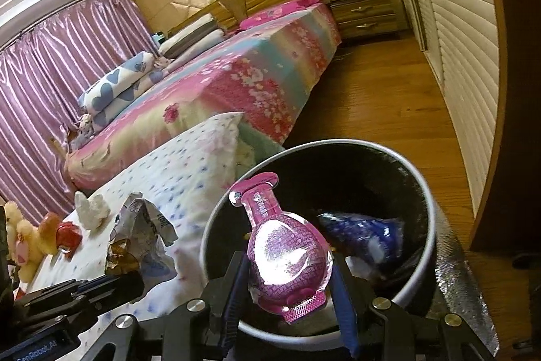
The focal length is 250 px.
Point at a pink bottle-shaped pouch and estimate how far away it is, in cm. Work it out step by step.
Pixel: (290, 256)
Opposite edges: (247, 254), (323, 237)
Apparent size = √((323 - 247)² + (254 - 237)²) = 78 px
True size ≈ 3.5 cm
Depth = focal length × true size / apparent size = 250 × 3.5 / 78 = 11.2 cm
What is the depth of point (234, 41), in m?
1.191
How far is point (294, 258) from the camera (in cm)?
10.2
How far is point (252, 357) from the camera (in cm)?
16.4
